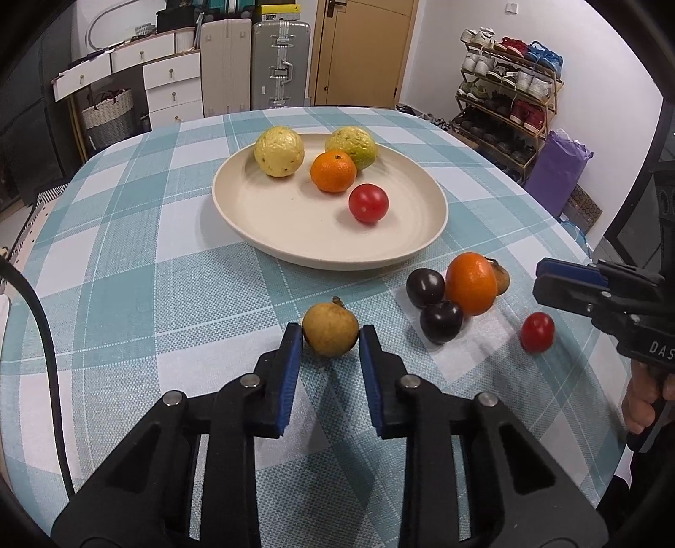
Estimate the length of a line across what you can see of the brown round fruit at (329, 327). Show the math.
Actual size ~ 3.2 cm
Opposite edges: (316, 304), (345, 353)
Apparent size = sqrt((345 - 316)**2 + (353 - 304)**2) = 57 px
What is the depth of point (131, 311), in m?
0.150
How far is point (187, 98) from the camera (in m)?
1.249
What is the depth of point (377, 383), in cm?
7.9
